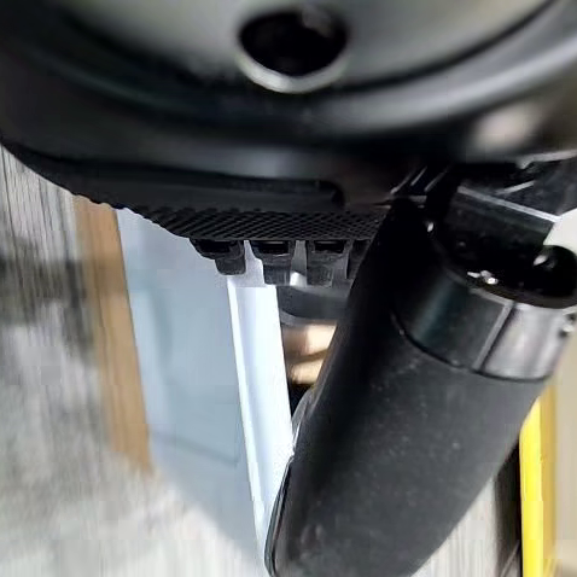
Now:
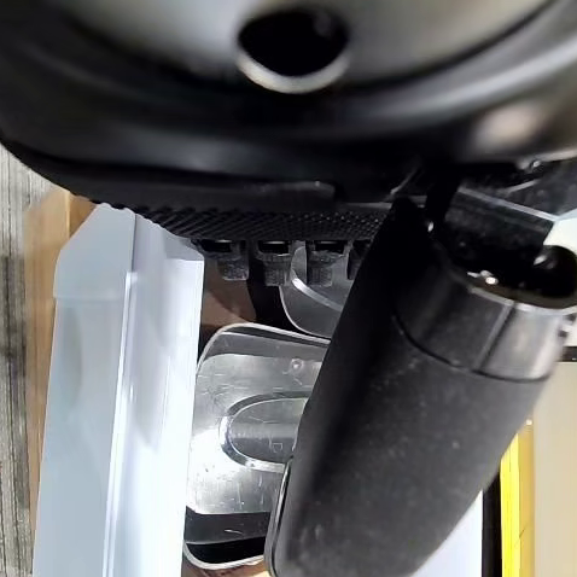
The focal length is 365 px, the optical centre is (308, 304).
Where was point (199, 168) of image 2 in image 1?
on the gripper
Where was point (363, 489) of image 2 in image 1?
on the gripper
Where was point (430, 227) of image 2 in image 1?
on the gripper
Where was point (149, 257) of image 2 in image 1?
hidden
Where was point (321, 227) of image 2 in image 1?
on the gripper
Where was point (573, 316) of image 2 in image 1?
on the gripper
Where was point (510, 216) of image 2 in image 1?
on the gripper
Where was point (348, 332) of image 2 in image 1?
on the gripper
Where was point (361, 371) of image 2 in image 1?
on the gripper
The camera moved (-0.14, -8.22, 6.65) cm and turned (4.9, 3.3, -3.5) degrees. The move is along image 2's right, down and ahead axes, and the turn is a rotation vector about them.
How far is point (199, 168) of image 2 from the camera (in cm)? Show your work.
Match in image 1: it moves with the camera, so can't triangulate
Depth by eye ~ 6.1 cm
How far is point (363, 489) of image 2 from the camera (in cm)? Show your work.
Match in image 1: it moves with the camera, so can't triangulate
Depth by eye ~ 9.4 cm
